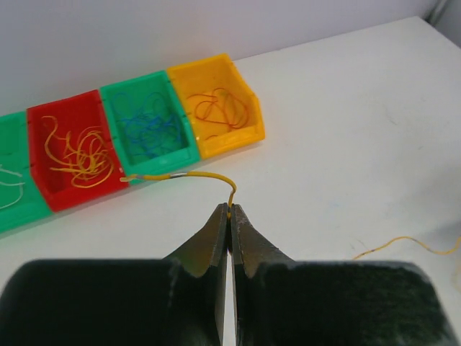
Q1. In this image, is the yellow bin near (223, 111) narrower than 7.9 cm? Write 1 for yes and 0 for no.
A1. 0

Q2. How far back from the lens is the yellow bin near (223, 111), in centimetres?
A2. 55.0

